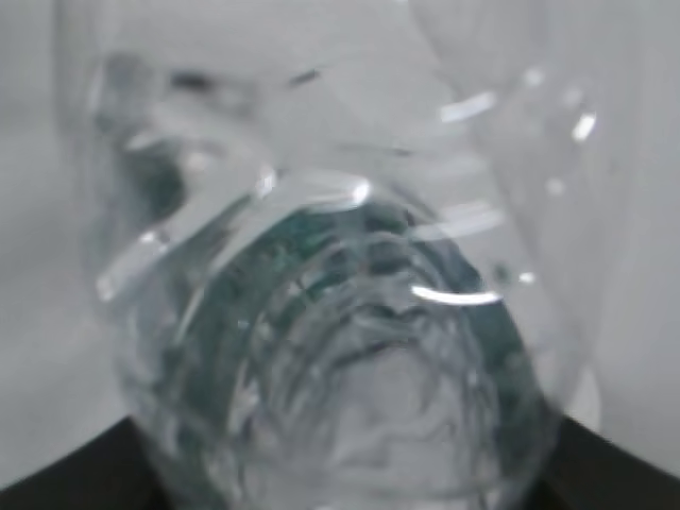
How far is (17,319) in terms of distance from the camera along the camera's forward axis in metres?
0.161

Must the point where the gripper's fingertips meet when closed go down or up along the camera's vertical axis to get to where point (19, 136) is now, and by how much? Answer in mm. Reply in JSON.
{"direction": "up", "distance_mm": 59}

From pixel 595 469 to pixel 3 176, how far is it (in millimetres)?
183

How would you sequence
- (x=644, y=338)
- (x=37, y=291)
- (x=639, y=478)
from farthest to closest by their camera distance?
(x=644, y=338) > (x=37, y=291) > (x=639, y=478)

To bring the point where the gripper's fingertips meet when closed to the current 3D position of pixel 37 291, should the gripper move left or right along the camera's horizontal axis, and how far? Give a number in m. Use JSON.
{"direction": "left", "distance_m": 0.096}

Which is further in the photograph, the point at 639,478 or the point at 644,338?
the point at 644,338

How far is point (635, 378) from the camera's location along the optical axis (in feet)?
1.560

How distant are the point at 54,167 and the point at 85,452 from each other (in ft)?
0.468

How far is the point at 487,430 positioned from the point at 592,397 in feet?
1.544

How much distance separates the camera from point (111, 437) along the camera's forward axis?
76 millimetres

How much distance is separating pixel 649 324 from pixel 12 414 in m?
0.465

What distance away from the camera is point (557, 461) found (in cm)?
6.8

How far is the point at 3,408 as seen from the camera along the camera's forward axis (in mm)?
152

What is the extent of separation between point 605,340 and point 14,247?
1.536 feet

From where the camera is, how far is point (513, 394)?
0.293ft

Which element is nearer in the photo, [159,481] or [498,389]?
[159,481]

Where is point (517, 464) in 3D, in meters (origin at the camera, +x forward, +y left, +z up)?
(0.072, -0.024, -0.031)

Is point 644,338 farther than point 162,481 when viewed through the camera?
Yes

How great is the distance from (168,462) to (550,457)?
0.167 ft

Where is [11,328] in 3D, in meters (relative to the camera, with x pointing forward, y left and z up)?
(0.159, 0.100, -0.028)

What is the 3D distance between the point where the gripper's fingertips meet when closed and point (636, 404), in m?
0.472

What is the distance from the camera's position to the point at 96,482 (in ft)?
0.210

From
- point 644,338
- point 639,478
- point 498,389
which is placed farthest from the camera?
point 644,338

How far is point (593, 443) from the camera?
7.3 cm

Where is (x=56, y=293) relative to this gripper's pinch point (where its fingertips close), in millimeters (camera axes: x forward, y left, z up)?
(52, 93, 6)

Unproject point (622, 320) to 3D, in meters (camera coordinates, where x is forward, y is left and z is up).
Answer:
(0.459, -0.244, -0.074)

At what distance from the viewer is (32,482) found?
64 mm
